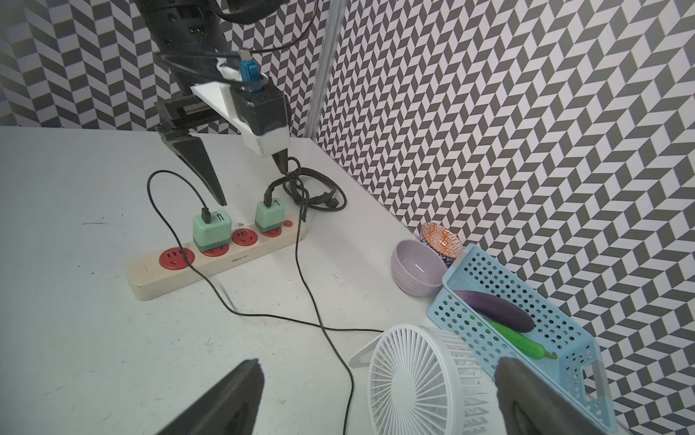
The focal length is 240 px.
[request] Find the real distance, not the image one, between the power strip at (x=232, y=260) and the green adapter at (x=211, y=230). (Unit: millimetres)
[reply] I get 55 mm.
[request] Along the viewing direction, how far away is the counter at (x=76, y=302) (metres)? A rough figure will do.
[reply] Maybe 0.27 m.
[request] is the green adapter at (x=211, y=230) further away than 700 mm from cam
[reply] nope
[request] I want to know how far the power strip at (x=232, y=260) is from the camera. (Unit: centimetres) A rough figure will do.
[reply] Roughly 37 cm from the viewpoint.
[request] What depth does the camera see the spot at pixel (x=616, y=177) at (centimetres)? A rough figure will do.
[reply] About 40 cm.
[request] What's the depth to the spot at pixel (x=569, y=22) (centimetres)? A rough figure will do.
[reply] It's about 41 cm away.
